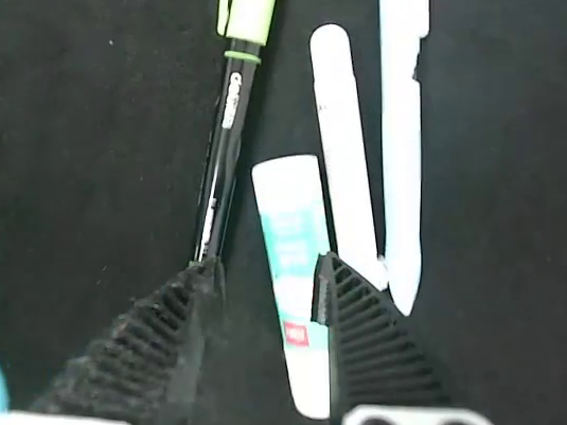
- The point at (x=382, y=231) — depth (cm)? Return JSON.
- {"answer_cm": 16.8}
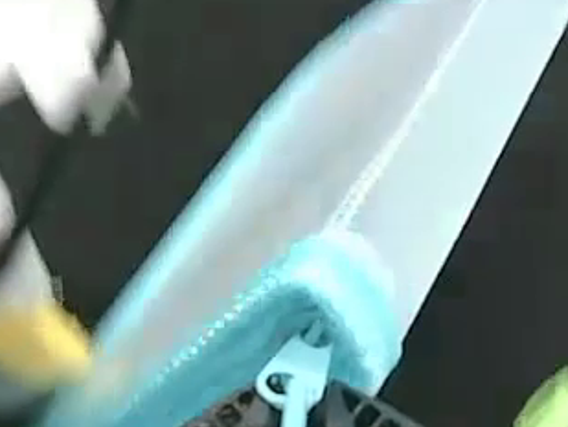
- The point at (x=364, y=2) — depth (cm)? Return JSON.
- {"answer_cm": 36.8}
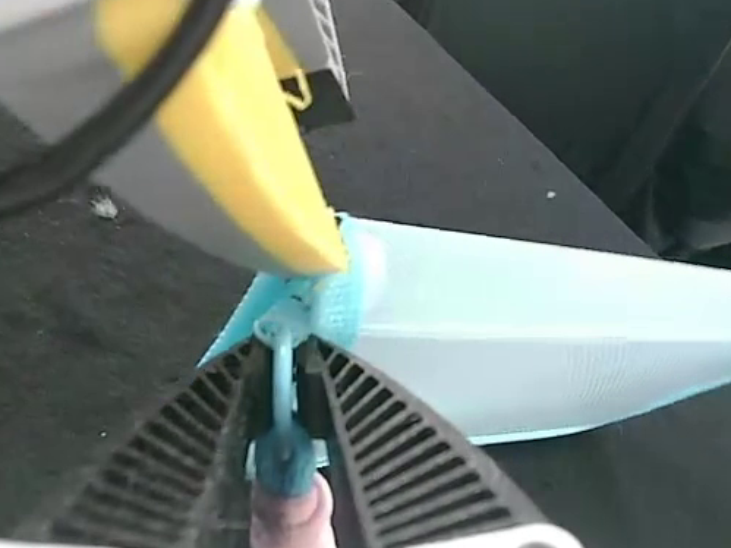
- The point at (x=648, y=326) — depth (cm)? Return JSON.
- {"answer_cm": 20.2}
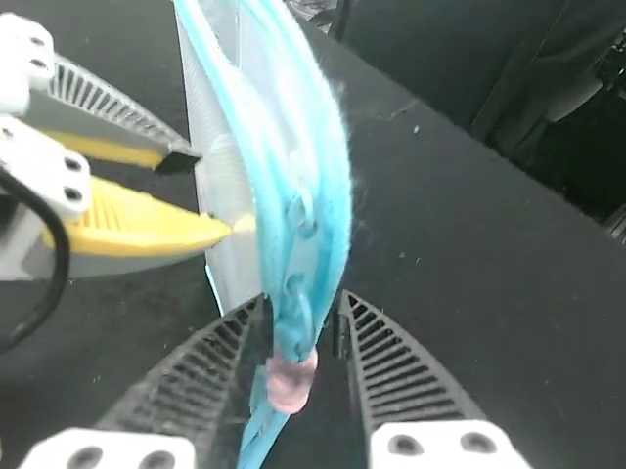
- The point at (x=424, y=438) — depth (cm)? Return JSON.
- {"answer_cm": 7.7}
